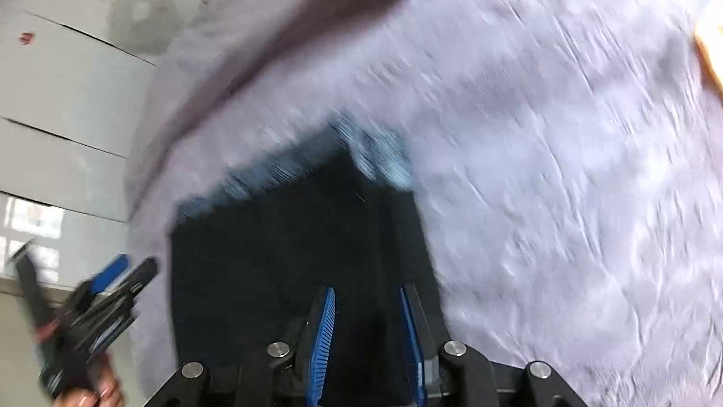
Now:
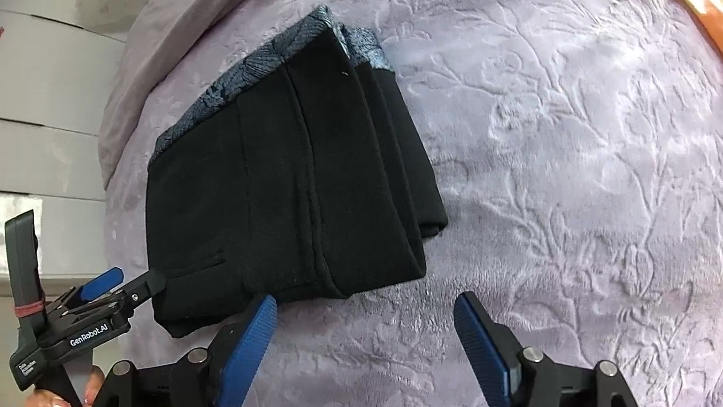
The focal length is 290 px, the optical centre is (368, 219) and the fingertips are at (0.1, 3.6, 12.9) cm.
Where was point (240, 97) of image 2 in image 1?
[262, 197]
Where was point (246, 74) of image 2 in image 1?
[269, 175]
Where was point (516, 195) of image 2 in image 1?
[518, 329]
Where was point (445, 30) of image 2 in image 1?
[473, 136]
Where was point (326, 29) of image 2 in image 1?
[346, 151]
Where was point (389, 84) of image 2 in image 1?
[407, 208]
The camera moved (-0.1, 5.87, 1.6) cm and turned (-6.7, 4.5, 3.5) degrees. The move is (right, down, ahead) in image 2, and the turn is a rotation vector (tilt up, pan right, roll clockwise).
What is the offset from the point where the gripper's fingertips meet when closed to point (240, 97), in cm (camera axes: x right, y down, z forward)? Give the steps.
Match in image 1: (262, 197)
Lens distortion: too large to triangulate
Depth by eye ≈ 19.5 cm
Right of the camera ≈ -10.0 cm
Down from the camera ≈ -9.5 cm
Offset = (right, down, depth) - fingertips = (-10.0, -9.5, 19.5) - (0.1, 3.6, 12.9) = (-10.1, -13.1, 6.6) cm
Between the fingers? no
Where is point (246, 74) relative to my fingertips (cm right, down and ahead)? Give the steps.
Match in image 1: (269, 175)
Lens distortion: too large to triangulate
Depth by eye ≈ 19.0 cm
Right of the camera ≈ -9.5 cm
Down from the camera ≈ -11.3 cm
Offset = (right, down, depth) - fingertips = (-9.5, -11.3, 19.0) - (0.1, 3.6, 12.9) = (-9.6, -14.9, 6.1) cm
Between the fingers? no
